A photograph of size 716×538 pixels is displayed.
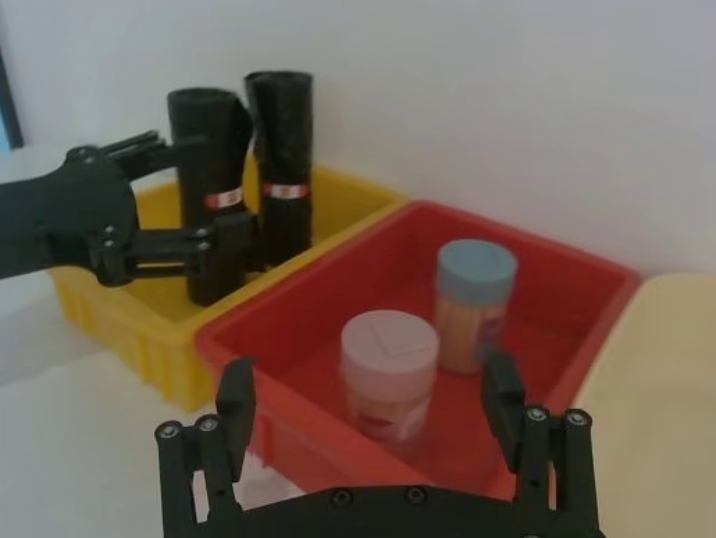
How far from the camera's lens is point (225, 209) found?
1.254ft

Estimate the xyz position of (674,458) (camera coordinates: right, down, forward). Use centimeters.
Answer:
(18.4, 11.0, 32.2)

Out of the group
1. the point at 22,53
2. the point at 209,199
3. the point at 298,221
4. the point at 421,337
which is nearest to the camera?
the point at 421,337

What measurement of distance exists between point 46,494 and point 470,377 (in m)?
0.257

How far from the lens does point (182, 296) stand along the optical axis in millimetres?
428

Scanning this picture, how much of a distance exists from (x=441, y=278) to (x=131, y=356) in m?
0.202

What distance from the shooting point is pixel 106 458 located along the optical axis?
30.8 centimetres

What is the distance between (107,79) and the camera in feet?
2.097

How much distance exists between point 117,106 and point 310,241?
35.7cm

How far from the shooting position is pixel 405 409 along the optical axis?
27.0 centimetres

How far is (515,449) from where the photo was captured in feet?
0.482

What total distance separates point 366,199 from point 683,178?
0.230 m

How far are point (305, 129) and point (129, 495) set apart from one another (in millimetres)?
271

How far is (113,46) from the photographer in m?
0.608

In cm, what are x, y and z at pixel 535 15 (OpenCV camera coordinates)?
(11.5, -16.4, 35.0)

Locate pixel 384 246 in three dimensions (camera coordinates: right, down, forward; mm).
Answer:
(19, -17, 408)

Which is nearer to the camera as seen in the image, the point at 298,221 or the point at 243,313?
the point at 243,313

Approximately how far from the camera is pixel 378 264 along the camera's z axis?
1.344 ft

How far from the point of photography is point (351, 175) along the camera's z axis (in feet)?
1.588

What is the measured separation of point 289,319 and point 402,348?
0.329 ft

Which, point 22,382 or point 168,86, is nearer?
point 22,382

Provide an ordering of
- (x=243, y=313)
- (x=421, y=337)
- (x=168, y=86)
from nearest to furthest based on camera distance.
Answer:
(x=421, y=337) < (x=243, y=313) < (x=168, y=86)
